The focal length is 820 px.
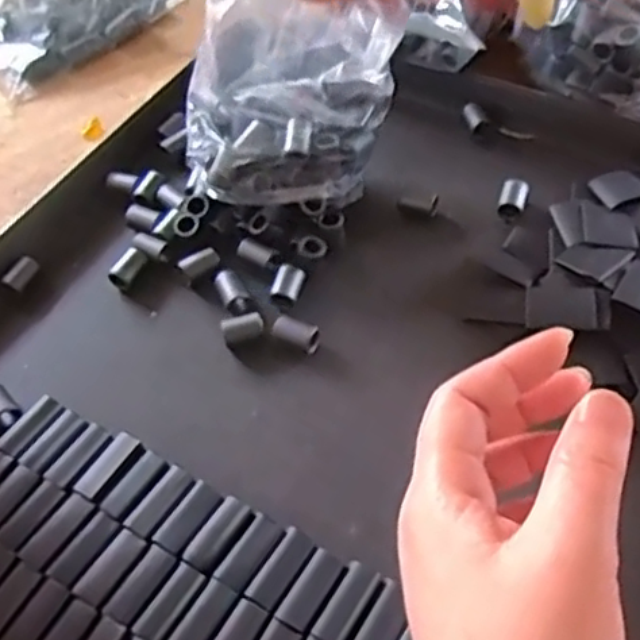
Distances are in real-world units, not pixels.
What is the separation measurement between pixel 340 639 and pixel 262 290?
190 millimetres

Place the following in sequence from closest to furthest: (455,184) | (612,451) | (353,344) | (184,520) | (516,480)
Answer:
(612,451) < (516,480) < (184,520) < (353,344) < (455,184)

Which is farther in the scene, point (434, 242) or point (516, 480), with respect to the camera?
point (434, 242)

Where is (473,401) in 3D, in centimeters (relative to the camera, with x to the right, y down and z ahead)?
(4.9, 2.6, 25.9)

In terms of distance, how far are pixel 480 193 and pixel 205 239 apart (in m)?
0.154

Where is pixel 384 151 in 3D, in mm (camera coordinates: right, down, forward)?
(38, -101, 488)

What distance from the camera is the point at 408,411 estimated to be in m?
0.379

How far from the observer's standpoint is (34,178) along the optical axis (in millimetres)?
508

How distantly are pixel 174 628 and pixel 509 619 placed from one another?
0.159 m

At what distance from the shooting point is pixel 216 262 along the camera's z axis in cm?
43.1

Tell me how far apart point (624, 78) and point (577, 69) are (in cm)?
2.7

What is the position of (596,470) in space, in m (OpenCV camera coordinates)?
(0.074, 0.040, 0.217)

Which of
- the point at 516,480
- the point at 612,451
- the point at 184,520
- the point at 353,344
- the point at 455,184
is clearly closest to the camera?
the point at 612,451

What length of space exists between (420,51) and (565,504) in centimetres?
35.1

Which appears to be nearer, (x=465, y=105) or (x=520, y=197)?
(x=520, y=197)

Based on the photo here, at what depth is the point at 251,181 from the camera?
415 millimetres

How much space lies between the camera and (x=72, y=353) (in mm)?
415

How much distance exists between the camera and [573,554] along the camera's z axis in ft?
0.666

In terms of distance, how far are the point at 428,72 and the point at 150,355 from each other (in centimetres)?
24.4

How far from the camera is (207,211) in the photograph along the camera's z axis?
0.445m

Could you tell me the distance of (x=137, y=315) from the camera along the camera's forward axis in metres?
0.428

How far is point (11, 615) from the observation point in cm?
32.4
